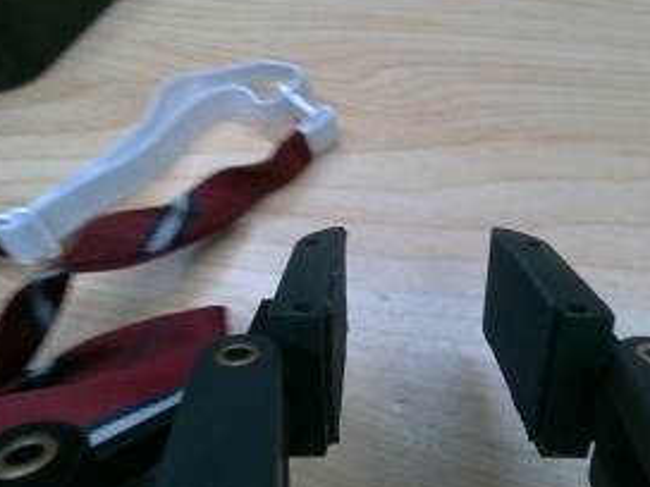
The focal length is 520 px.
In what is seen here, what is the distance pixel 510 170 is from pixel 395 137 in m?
0.036

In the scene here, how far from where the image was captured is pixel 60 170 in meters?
0.170

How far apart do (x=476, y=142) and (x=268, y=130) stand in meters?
0.065

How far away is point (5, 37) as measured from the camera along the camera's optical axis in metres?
0.180

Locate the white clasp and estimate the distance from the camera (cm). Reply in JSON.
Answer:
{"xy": [304, 115], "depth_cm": 15.7}

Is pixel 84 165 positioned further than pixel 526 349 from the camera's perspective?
Yes

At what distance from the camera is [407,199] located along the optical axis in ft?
0.484

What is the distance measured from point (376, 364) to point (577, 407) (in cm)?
5.7

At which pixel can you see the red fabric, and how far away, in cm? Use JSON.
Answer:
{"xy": [48, 371], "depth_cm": 12.2}

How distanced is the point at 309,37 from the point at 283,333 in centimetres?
14.8

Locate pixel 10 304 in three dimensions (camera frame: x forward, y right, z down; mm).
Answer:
(117, -67, 13)

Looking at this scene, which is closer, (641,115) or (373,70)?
(641,115)

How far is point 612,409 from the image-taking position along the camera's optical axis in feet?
0.210

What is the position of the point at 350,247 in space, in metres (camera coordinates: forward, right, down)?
(0.141, 0.007, 0.001)

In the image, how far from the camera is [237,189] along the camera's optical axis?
14.2 centimetres

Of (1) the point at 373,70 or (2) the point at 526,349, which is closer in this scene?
(2) the point at 526,349

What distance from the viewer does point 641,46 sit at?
0.559 feet

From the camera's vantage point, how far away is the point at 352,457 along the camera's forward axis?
11.2cm

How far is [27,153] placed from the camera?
17.5cm
